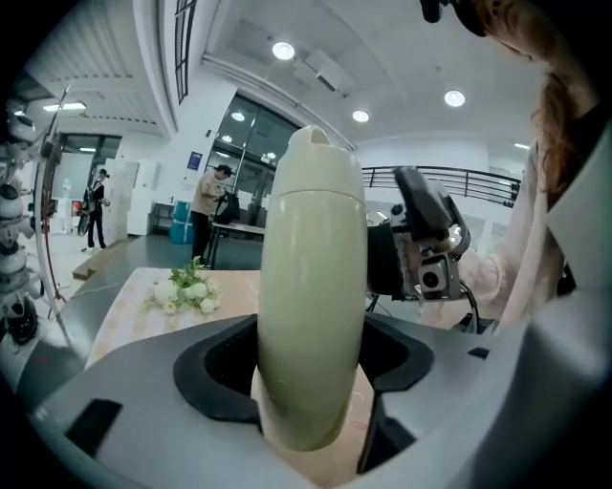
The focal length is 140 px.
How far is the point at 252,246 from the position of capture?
407.4 centimetres

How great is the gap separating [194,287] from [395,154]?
5859mm

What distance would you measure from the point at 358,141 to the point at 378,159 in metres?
1.367

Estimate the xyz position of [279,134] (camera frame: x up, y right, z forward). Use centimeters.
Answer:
(382.6, -95.6, 428.0)

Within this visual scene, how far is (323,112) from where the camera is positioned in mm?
4100

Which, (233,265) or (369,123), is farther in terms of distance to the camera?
(369,123)

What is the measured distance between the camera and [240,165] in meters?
3.831

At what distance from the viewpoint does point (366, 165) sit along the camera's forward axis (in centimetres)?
485.4

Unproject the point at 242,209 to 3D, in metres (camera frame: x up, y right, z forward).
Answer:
(1.072, -2.036, 4.257)

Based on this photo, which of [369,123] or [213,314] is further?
[369,123]

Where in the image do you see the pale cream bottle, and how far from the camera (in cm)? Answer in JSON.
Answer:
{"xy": [312, 316], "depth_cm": 5.7}

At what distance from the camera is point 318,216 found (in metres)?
0.059

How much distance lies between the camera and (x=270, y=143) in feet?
13.738

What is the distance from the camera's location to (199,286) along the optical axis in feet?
1.042

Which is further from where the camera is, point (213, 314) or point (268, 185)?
point (268, 185)

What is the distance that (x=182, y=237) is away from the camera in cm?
255.5

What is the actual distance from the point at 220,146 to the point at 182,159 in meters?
1.133

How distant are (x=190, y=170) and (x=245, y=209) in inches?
76.45
